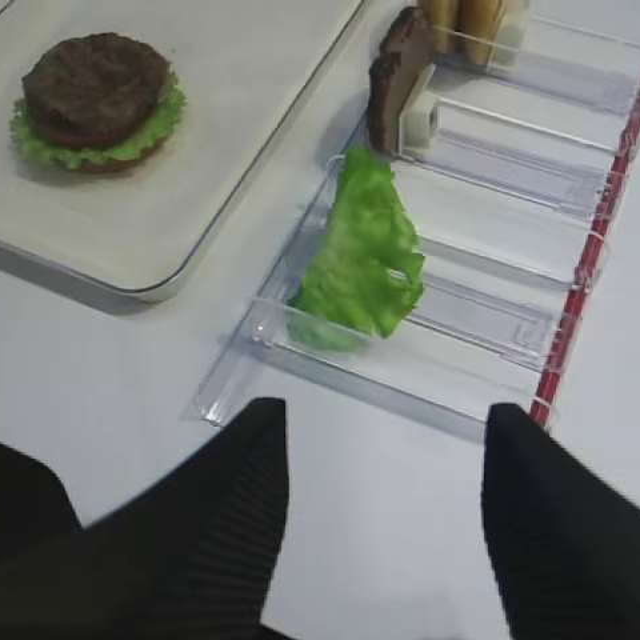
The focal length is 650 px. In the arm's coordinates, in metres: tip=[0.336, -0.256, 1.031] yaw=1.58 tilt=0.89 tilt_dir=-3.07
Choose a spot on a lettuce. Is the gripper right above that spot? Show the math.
Lettuce: at (160, 123)
Going straight down, the gripper lands at: (419, 577)
Offset right in the picture: about -0.170 m
Offset up in the picture: about 0.281 m
Picture right, in the arm's axes = (cos(yaw), sin(yaw)) = (cos(1.58), sin(1.58)) = (-0.009, 1.000)
Picture up, in the arm's axes = (-sin(yaw), cos(yaw)) = (-1.000, -0.009)
Move = offset right * picture right + offset up * picture up = -0.170 * (-0.009, 1.000) + 0.281 * (-1.000, -0.009) = (-0.279, -0.173) m
Goal = tip + move = (0.336, -0.256) + (-0.279, -0.173) = (0.057, -0.429) m
Length of the move = sqrt((-0.279)^2 + (-0.173)^2) = 0.328 m
Lined up (within 0.02 m)? 0.328 >= 0.02, so no
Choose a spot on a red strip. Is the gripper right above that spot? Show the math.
Red strip: at (620, 174)
Going straight down, the gripper lands at: (419, 577)
Offset right in the picture: about 0.141 m
Offset up in the picture: about 0.259 m
Picture right, in the arm's axes = (cos(yaw), sin(yaw)) = (cos(1.58), sin(1.58)) = (-0.009, 1.000)
Picture up, in the arm's axes = (-sin(yaw), cos(yaw)) = (-1.000, -0.009)
Move = offset right * picture right + offset up * picture up = 0.141 * (-0.009, 1.000) + 0.259 * (-1.000, -0.009) = (-0.260, 0.139) m
Goal = tip + move = (0.336, -0.256) + (-0.260, 0.139) = (0.076, -0.117) m
Length of the move = sqrt((-0.260)^2 + 0.139^2) = 0.295 m
Lined up (within 0.02 m)? 0.295 >= 0.02, so no
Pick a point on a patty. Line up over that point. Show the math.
Patty: at (92, 90)
Going straight down, the gripper lands at: (419, 577)
Offset right in the picture: about -0.208 m
Offset up in the picture: about 0.289 m
Picture right, in the arm's axes = (cos(yaw), sin(yaw)) = (cos(1.58), sin(1.58)) = (-0.009, 1.000)
Picture up, in the arm's axes = (-sin(yaw), cos(yaw)) = (-1.000, -0.009)
Move = offset right * picture right + offset up * picture up = -0.208 * (-0.009, 1.000) + 0.289 * (-1.000, -0.009) = (-0.287, -0.211) m
Goal = tip + move = (0.336, -0.256) + (-0.287, -0.211) = (0.049, -0.467) m
Length of the move = sqrt((-0.287)^2 + (-0.211)^2) = 0.356 m
Lined up already (within 0.02 m)? 0.356 >= 0.02, so no
